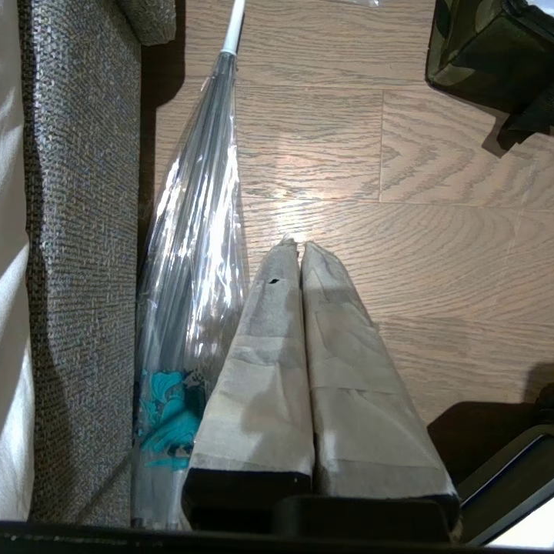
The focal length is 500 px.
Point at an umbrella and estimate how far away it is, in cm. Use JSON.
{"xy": [193, 289], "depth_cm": 53.4}
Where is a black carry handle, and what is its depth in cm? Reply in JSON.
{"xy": [532, 121], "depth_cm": 52.4}
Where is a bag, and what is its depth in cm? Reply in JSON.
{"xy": [515, 60], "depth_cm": 47.5}
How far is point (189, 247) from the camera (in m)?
0.546
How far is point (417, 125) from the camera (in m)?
0.587
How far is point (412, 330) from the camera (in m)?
0.592
